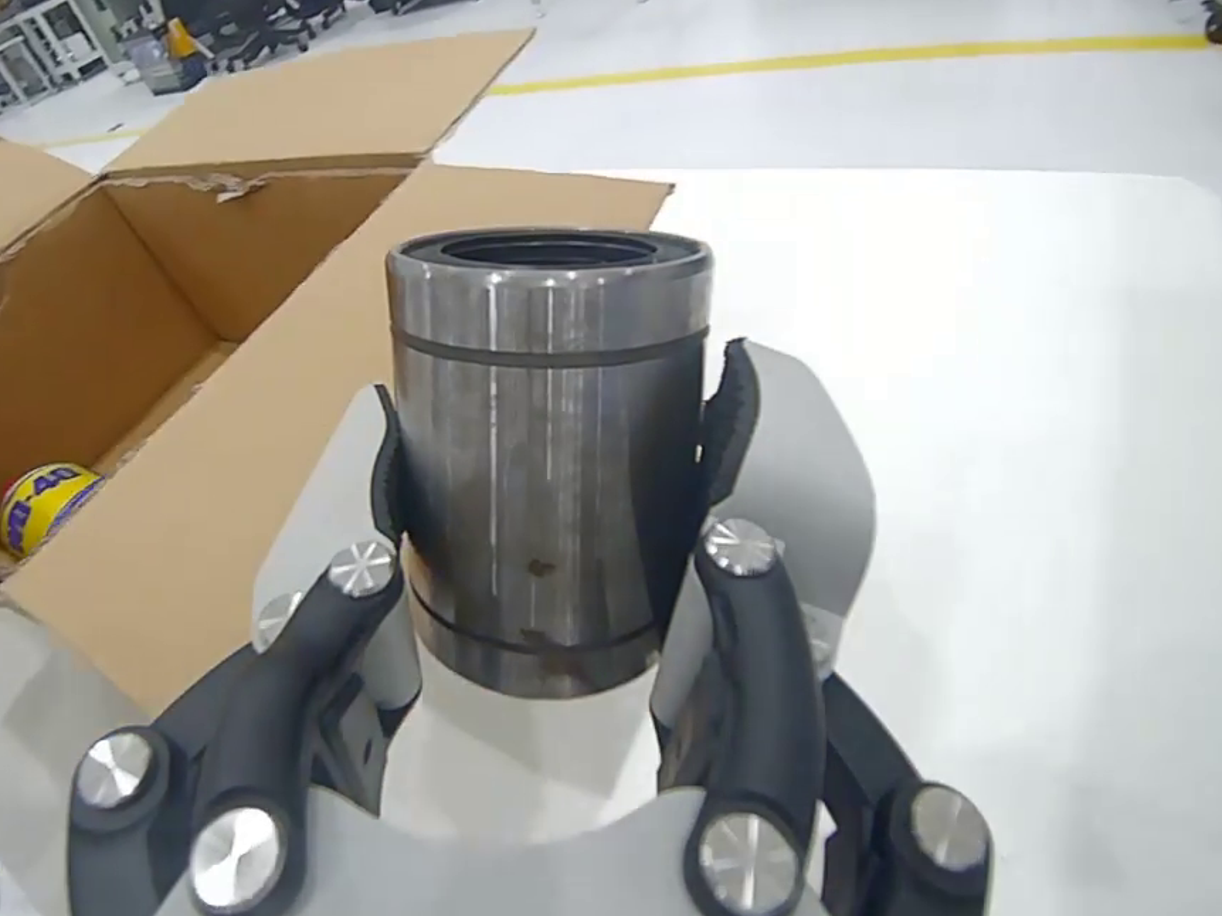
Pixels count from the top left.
how big is the steel cylinder seen at 547,438 lengthwise
(a) 14.7 cm (b) 7.9 cm (c) 50.3 cm (d) 27.2 cm
b
Before the grasp: does the steel cylinder seen at 547,438 fit within a 10 cm grip aperture?
(a) Yes (b) No
a
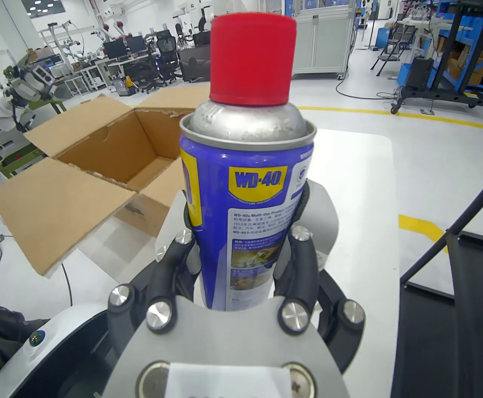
Before the grasp: does the red cap seen at 253,60 fit within a 1.5 cm grip aperture?
(a) No (b) Yes
a
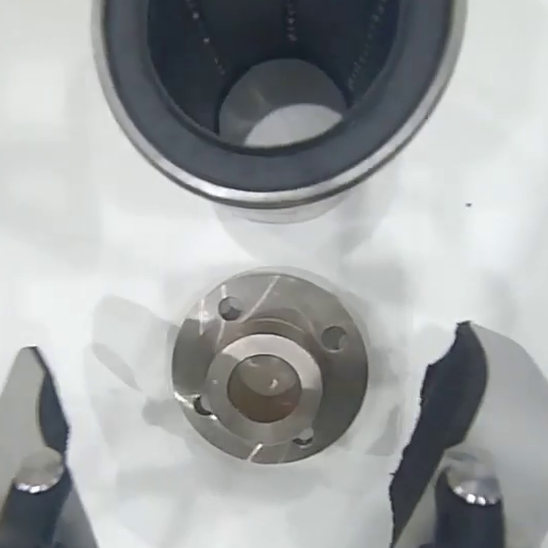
Before the grasp: does the small round steel flange seen at 269,381 fit within a 8 cm grip aperture?
(a) Yes (b) No
a
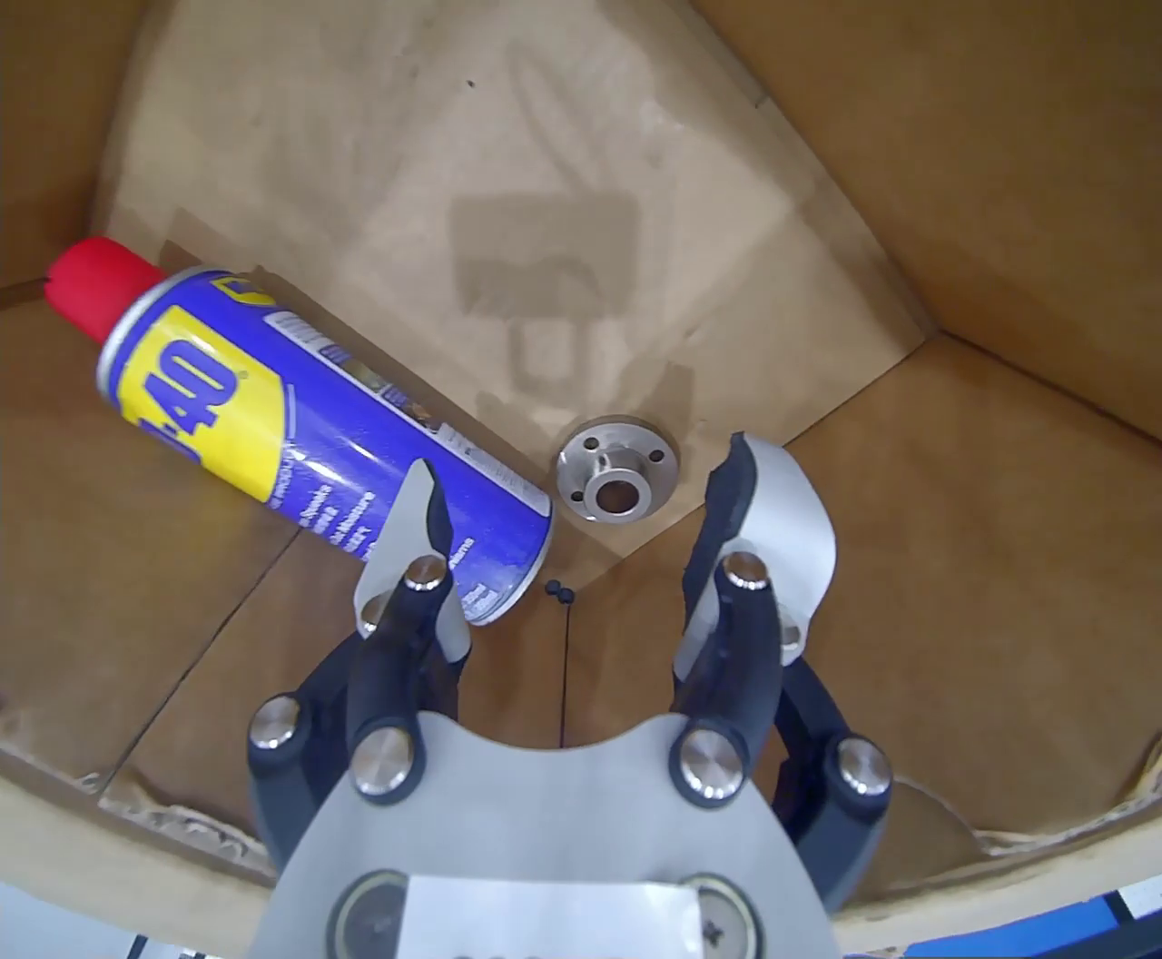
Before the grasp: does the small metal flange seen at 617,478 fit within a 4 cm grip aperture?
(a) Yes (b) No
b
